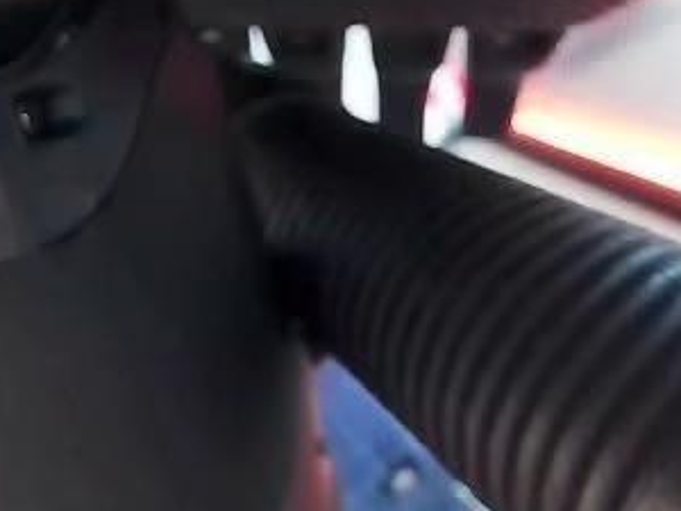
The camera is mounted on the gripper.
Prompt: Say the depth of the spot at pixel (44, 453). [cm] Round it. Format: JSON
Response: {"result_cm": 7}

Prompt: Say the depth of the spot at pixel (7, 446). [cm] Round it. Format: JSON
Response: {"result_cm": 7}

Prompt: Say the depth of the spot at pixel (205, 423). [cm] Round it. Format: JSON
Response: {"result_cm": 7}

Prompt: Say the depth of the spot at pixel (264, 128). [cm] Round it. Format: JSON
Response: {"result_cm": 9}

